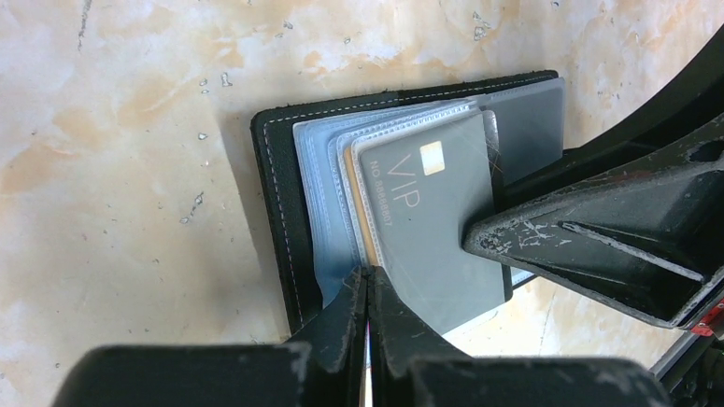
Query: On which side of the gripper does the grey card at (425, 170) appear in the picture, right or left? Answer in JSON.
Result: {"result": "right"}
Query: Moving the card holder at (274, 121) toward the grey card at (425, 170): is that a move to the left or to the right in this view? Answer in JSON.
Result: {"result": "right"}
